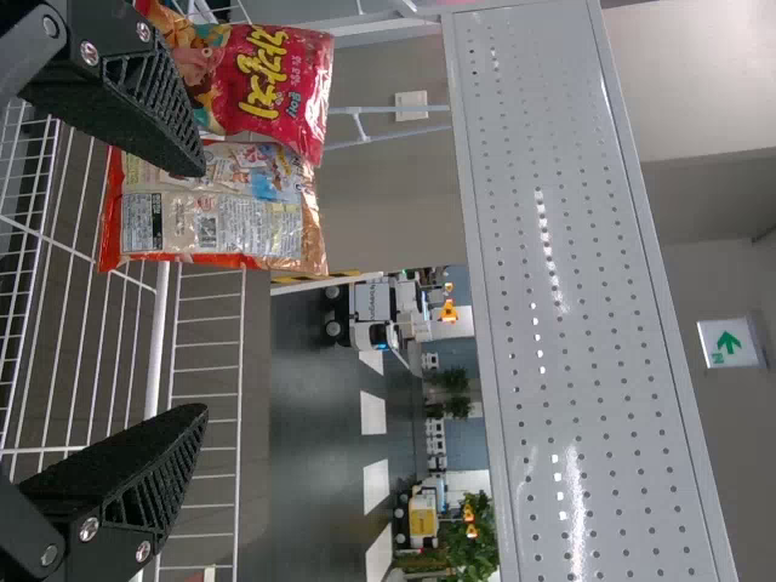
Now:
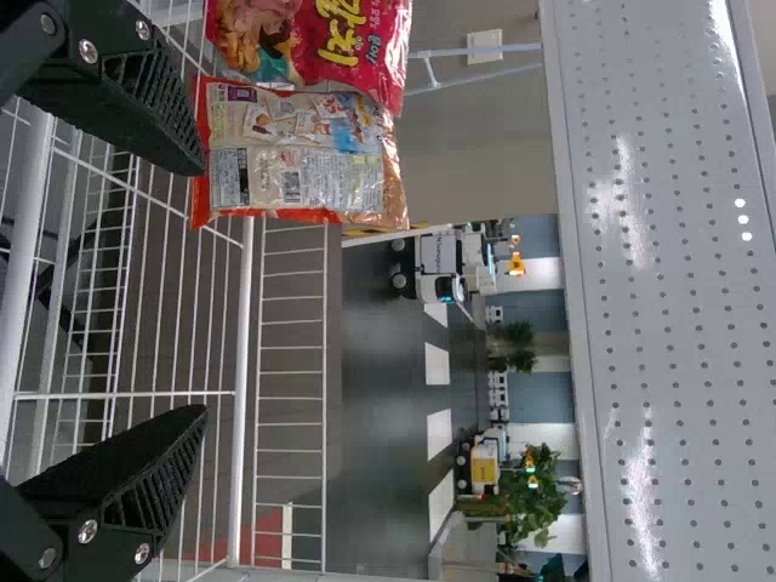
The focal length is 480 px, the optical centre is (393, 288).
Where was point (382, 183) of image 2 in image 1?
[301, 230]
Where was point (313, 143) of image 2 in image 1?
[231, 191]
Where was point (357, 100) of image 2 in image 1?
[277, 150]
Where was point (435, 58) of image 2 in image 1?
[365, 114]
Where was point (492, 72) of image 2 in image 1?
[419, 129]
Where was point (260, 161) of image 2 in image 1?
[175, 206]
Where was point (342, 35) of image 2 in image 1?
[262, 90]
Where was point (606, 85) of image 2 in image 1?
[507, 145]
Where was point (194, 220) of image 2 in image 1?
[102, 263]
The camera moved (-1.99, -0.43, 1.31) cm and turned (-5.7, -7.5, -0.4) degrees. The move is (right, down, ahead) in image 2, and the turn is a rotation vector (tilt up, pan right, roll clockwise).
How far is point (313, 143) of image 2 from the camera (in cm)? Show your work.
Match in image 1: (231, 191)
Lens distortion: small
Without the rotation = (231, 191) rotated by (5.7, 7.5, 0.4) degrees = (296, 143)
Shift in x = 296 − 313 = -17 px
Pixels from centre = 296 − 393 = -97 px
Depth = (focal length × move right − pixels from centre × move ahead) / shift = (480 × (-1.99) − (-97) × 1.31) / (-17) = (-955.2 − (-127.07)) / (-17) = -828.13 / (-17) = 48.7 cm
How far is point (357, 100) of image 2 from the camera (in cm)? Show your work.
Match in image 1: (277, 150)
Lens distortion: small
Without the rotation = (277, 150) rotated by (5.7, 7.5, 0.4) degrees = (340, 100)
Shift in x = 340 − 357 = -17 px
Pixels from centre = 340 − 393 = -53 px
Depth = (focal length × move right − pixels from centre × move ahead) / shift = (480 × (-1.99) − (-53) × 1.31) / (-17) = (-955.2 − (-69.43)) / (-17) = -885.77 / (-17) = 52.1 cm
